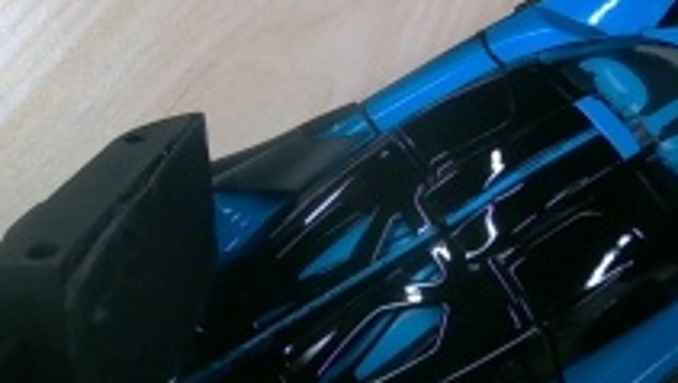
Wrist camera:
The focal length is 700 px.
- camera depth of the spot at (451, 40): 151 millimeters
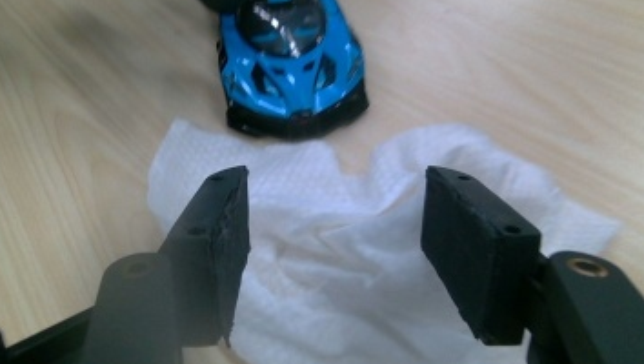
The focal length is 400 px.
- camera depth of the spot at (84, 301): 140 millimeters
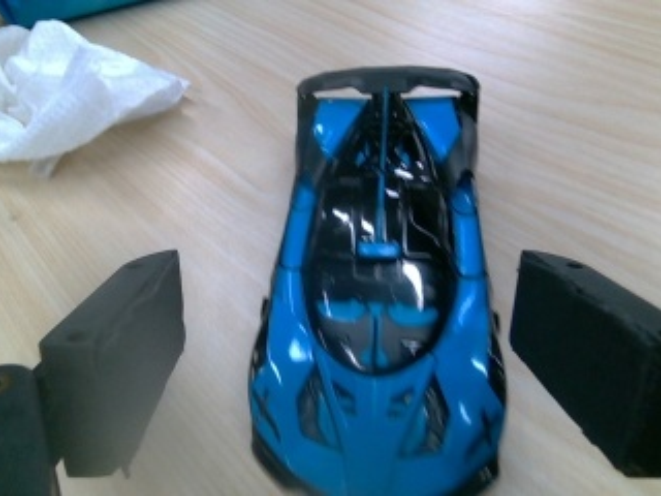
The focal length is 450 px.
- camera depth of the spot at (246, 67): 245 millimeters
